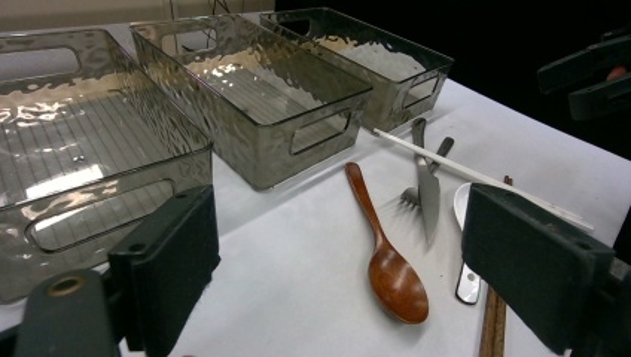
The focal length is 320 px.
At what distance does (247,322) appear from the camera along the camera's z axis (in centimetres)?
22.0

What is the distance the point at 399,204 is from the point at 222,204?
0.174 m

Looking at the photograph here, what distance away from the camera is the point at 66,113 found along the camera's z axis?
1.164 ft

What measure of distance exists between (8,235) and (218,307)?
0.127 meters

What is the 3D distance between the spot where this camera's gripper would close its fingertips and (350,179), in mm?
227

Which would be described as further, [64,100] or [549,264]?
[64,100]

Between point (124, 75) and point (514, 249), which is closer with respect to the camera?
point (514, 249)

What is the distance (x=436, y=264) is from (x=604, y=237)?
0.691 feet

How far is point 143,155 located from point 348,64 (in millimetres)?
255

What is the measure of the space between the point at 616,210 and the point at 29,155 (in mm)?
633

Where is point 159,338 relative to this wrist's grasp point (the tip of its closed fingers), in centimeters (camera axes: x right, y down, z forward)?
(-4.1, 2.5, -4.9)

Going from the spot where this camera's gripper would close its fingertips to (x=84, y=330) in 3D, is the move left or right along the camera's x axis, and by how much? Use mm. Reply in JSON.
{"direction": "left", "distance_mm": 44}

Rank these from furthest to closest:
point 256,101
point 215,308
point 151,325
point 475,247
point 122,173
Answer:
1. point 256,101
2. point 215,308
3. point 122,173
4. point 475,247
5. point 151,325

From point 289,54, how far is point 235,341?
1.179ft

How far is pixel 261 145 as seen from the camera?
0.275 meters

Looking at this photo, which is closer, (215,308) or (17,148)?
(215,308)

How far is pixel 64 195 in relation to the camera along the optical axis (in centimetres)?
18.3

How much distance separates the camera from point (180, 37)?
0.433m

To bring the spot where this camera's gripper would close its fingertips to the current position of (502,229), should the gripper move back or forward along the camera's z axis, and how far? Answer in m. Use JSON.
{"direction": "back", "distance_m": 0.034}

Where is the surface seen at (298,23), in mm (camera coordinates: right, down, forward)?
(-31, -277, 571)

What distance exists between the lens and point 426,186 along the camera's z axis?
343 mm

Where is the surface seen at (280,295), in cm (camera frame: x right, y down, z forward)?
(-2.6, 8.6, 23.8)

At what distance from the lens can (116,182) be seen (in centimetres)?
20.0

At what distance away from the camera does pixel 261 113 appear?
413 mm

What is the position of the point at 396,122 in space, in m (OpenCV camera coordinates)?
(0.107, -0.075, 0.429)

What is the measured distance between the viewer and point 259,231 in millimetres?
278

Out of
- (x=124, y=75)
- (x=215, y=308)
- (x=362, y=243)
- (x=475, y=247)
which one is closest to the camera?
(x=475, y=247)
